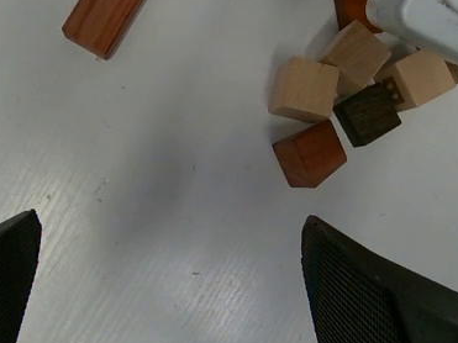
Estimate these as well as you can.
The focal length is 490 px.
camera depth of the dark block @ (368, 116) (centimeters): 29
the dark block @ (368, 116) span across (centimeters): 3
